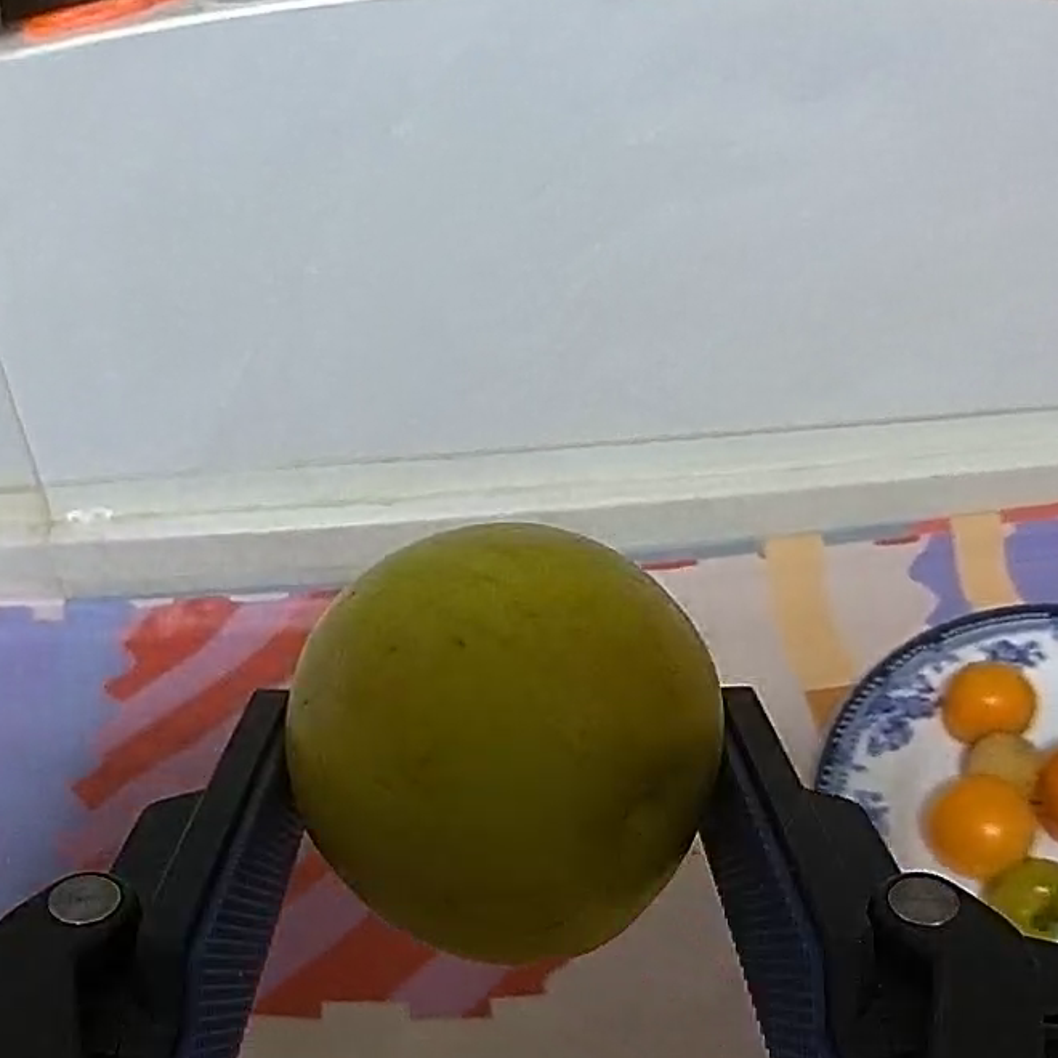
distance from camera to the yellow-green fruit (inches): 4
